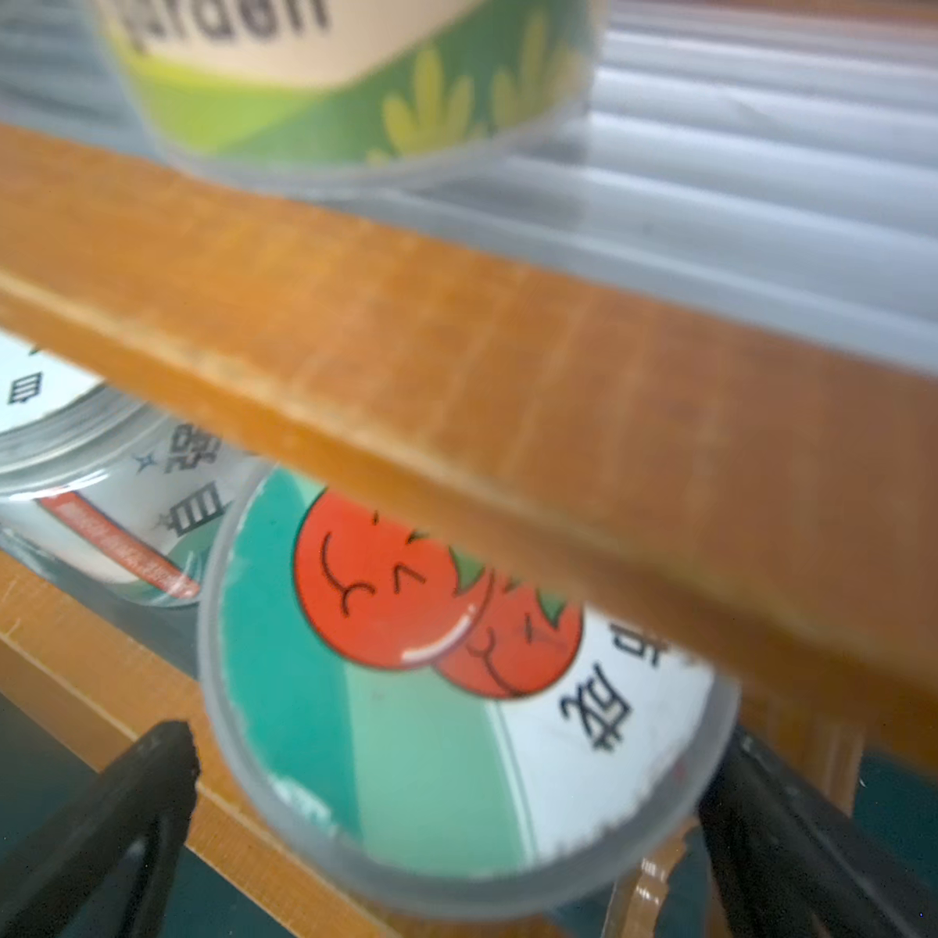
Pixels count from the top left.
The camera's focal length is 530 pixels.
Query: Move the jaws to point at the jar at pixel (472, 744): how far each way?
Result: The offset is 4 mm right and 29 mm up.
